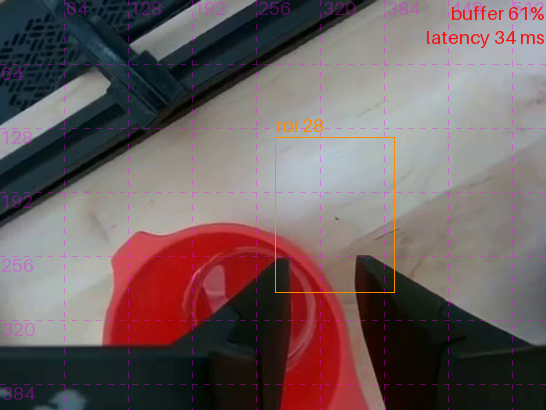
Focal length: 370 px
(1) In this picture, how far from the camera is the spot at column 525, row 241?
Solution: ~0.163m
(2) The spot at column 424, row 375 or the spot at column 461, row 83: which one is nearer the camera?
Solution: the spot at column 424, row 375
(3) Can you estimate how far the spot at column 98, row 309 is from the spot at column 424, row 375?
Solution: ~0.172m
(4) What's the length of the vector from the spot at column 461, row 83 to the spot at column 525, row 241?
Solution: ~0.078m
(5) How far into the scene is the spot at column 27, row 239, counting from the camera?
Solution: ~0.194m
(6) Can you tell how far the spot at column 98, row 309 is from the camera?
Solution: ~0.189m
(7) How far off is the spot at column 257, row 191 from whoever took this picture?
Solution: ~0.179m
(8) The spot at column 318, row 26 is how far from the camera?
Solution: ~0.173m
